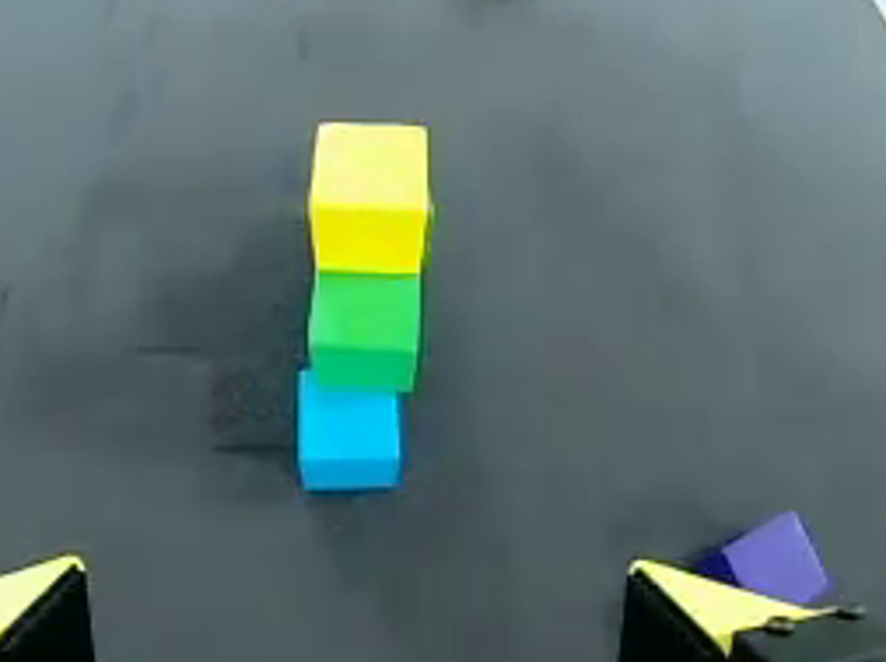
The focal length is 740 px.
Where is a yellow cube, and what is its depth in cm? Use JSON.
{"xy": [369, 166], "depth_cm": 19.4}
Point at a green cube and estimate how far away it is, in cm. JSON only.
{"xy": [362, 313], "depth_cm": 20.6}
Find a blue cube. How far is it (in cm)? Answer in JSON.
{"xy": [344, 429], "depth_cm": 21.8}
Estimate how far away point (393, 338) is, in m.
0.202
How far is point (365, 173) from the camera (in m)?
0.193
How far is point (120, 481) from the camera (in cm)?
24.1
